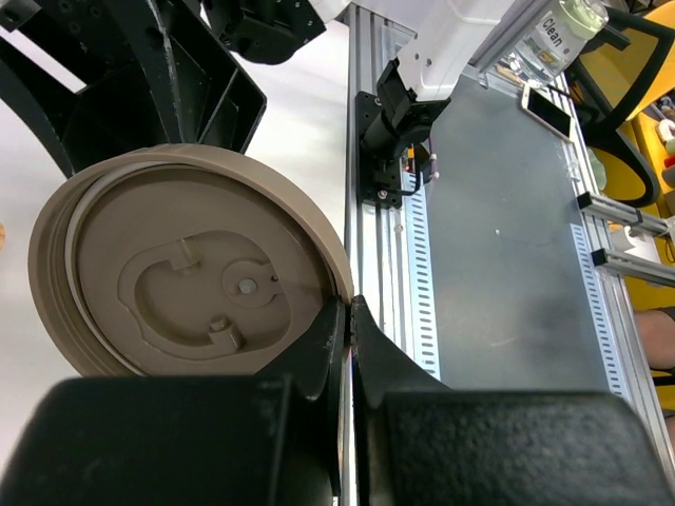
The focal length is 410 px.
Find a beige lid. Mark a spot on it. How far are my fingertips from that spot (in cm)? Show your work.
Where the fingertips would meet: pixel (345, 306), depth ≈ 14.9 cm
Beige lid: pixel (181, 258), depth ≈ 14.2 cm
Ahead = object depth - fingertip depth = 14.2 - 14.9 = -0.7 cm
Right of the fingertips ≈ -5.7 cm
Down from the fingertips ≈ -1.7 cm
Distance = √(ahead² + right² + down²) = √((-0.7)² + (-5.7)² + (-1.7)²) = 6.0 cm
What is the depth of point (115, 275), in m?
0.147
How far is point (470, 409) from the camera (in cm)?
3.2
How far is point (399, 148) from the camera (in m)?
0.564
